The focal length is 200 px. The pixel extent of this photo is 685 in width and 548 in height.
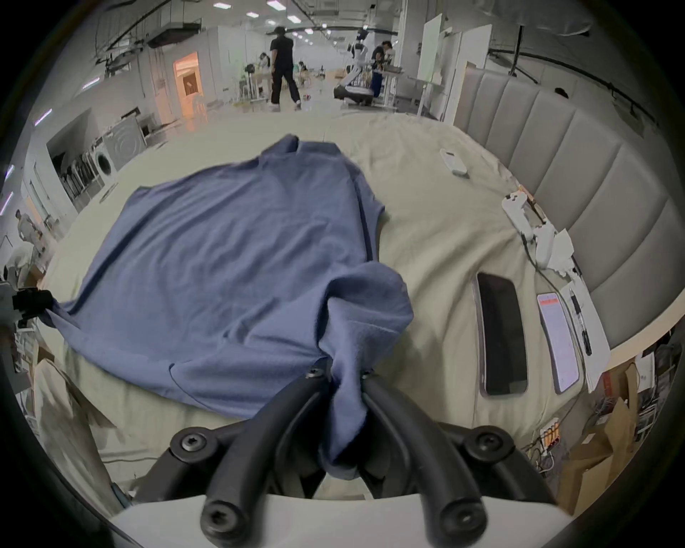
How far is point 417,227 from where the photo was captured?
28.8 centimetres

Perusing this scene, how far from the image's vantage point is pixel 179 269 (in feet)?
0.75

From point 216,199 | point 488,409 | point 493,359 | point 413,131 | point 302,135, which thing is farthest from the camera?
point 413,131

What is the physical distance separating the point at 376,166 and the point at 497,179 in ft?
1.23

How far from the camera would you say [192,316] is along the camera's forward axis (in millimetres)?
196

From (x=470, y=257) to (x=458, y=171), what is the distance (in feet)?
0.90

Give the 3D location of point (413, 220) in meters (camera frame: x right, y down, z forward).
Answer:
(0.110, -0.084, 0.297)

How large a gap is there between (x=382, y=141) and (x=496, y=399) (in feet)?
1.99

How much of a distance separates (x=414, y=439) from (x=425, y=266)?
8.97 inches

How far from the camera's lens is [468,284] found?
236mm

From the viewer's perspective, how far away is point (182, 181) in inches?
13.66

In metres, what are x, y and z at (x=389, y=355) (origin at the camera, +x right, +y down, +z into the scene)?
(0.046, 0.079, 0.186)

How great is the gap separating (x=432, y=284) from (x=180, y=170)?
2.233 feet

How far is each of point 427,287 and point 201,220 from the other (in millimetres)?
362

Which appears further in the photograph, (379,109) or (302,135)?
(379,109)

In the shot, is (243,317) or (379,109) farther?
(379,109)

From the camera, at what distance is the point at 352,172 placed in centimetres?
34.3

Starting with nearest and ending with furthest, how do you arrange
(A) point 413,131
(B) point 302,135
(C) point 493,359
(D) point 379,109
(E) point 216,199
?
(C) point 493,359, (E) point 216,199, (B) point 302,135, (A) point 413,131, (D) point 379,109

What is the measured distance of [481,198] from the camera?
0.36 meters

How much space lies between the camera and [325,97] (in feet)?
10.63

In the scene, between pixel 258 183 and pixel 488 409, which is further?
pixel 258 183

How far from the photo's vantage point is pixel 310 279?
0.23 m

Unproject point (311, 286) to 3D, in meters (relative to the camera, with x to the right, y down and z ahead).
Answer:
(-0.035, 0.014, 0.226)
